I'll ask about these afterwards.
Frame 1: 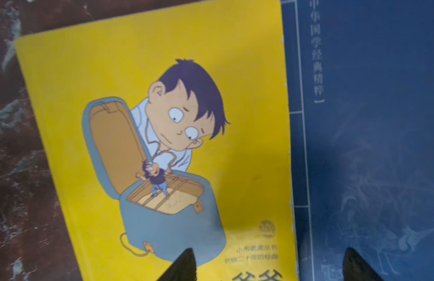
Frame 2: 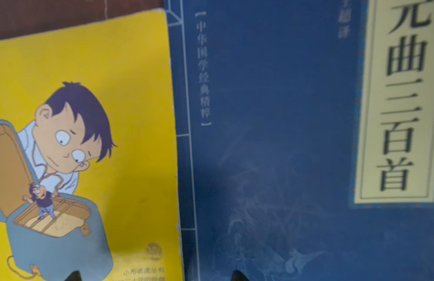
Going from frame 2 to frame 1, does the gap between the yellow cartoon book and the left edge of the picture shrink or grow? grow
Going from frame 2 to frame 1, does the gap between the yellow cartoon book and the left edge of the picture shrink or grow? grow
